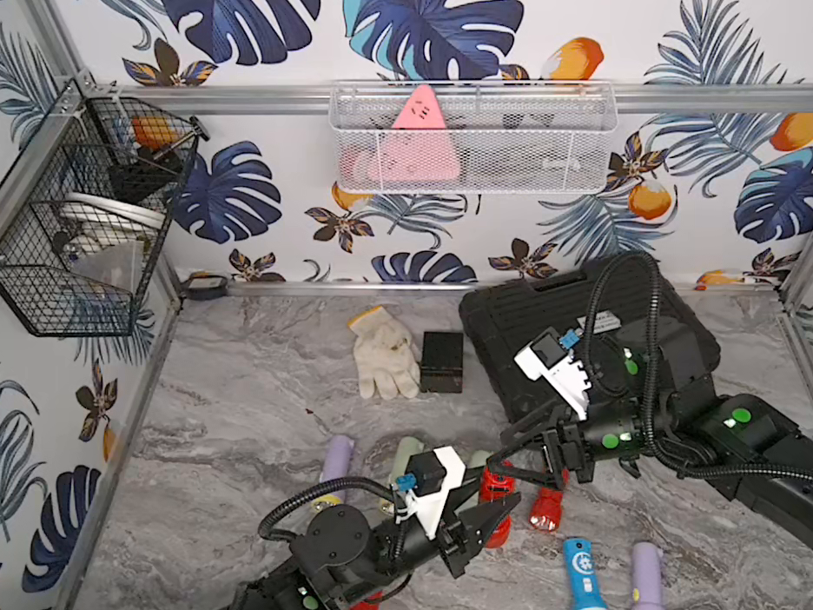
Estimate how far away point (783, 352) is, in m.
1.16
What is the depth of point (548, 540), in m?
0.93
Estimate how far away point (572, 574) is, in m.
0.87
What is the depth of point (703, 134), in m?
1.02
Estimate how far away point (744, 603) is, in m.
0.87
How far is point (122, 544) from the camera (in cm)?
92.4
